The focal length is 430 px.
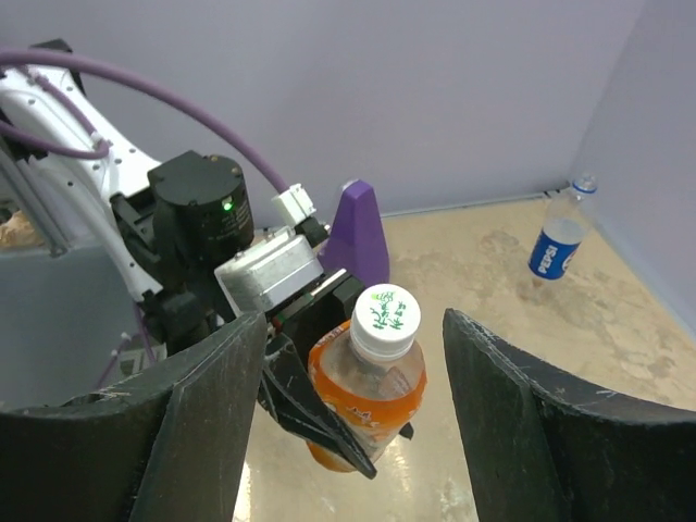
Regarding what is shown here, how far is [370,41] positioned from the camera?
65.6 cm

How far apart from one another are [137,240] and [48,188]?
52.6cm

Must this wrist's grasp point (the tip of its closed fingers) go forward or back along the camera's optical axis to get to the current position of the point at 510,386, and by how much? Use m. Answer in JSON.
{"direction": "back", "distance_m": 0.065}

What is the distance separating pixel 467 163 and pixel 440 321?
36.1 cm

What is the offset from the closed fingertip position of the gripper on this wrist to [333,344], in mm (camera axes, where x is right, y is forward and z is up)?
(-11, 73, -22)

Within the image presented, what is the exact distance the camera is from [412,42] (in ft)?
2.197

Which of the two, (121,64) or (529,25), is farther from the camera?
(529,25)

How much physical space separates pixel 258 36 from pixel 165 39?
12.9cm

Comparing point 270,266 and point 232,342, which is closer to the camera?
point 232,342

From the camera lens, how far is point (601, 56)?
2.461 ft

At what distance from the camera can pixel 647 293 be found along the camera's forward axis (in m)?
0.719

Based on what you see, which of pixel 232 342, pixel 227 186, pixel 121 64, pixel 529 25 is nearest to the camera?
pixel 232 342

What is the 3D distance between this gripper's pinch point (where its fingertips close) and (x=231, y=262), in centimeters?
9.8

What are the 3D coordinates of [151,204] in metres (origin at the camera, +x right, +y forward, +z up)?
(-0.172, 0.356, 0.052)

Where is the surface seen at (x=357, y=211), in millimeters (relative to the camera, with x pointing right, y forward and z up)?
(1, 584, 76)

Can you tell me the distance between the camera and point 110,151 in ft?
1.209

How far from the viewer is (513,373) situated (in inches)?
3.52

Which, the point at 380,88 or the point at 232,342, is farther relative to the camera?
the point at 380,88

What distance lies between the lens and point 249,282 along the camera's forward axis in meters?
0.208

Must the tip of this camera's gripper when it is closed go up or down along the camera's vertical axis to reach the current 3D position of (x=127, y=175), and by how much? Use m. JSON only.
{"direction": "up", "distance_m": 0.096}

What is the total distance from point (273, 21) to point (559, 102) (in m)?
0.541

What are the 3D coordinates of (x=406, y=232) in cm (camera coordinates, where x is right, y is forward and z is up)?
(9.5, 82.2, 6.8)

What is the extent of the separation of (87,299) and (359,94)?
1.854 feet

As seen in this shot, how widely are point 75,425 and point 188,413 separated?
3.4 centimetres

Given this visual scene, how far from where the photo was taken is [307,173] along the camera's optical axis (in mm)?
807

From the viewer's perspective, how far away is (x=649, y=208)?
73.9 centimetres

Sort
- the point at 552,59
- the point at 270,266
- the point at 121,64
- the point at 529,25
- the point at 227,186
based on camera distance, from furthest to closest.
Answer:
1. the point at 552,59
2. the point at 529,25
3. the point at 121,64
4. the point at 227,186
5. the point at 270,266
